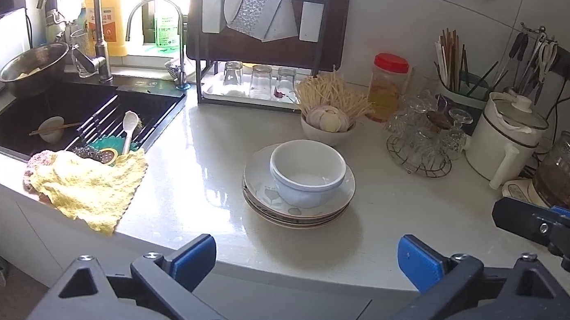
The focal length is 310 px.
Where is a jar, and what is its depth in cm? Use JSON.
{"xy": [388, 87], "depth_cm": 75.6}
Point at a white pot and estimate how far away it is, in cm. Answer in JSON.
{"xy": [509, 132], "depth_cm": 59.1}
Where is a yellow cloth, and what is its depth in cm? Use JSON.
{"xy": [92, 185], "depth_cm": 47.7}
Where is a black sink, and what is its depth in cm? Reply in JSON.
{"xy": [63, 115], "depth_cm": 84.9}
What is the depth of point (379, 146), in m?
0.71
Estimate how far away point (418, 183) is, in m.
0.63
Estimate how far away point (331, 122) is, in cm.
60.5
